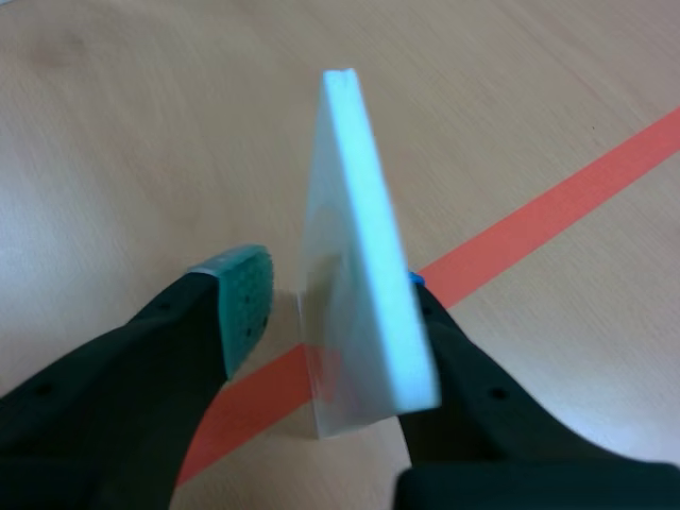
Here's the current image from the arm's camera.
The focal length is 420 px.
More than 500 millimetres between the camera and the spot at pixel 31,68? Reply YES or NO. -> NO
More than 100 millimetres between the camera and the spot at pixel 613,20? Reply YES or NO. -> YES
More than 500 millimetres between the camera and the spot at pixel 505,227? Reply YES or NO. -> NO
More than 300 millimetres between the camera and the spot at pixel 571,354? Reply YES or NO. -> NO
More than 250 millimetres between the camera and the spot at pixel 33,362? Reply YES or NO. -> NO
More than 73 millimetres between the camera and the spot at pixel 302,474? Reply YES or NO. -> YES
